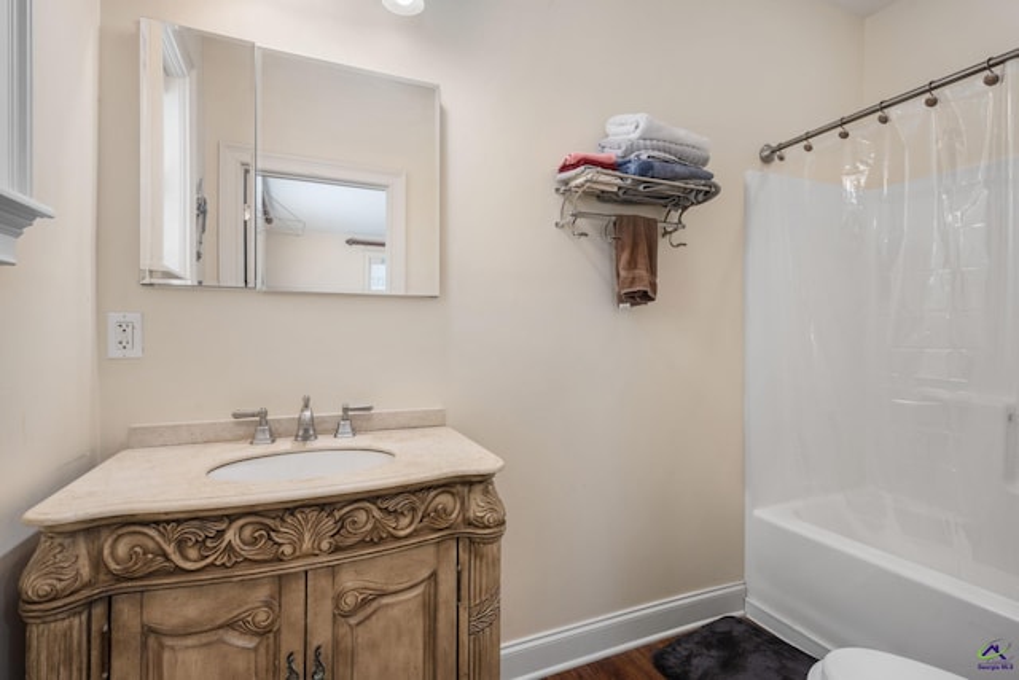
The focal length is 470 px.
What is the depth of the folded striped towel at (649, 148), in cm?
163.9
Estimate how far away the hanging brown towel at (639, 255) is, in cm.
169.9
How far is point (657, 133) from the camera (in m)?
1.623
